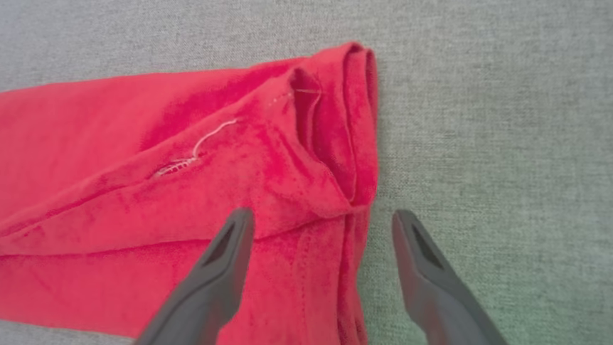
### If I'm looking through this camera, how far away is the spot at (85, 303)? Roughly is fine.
I'd estimate 16 centimeters.

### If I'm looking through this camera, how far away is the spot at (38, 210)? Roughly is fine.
I'd estimate 16 centimeters.

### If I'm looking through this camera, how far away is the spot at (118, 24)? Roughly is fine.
I'd estimate 21 centimeters.

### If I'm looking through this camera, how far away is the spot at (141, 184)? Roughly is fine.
I'd estimate 15 centimeters.

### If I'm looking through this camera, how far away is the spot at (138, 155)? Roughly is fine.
I'd estimate 15 centimeters.

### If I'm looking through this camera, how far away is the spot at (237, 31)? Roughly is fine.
I'd estimate 18 centimeters.

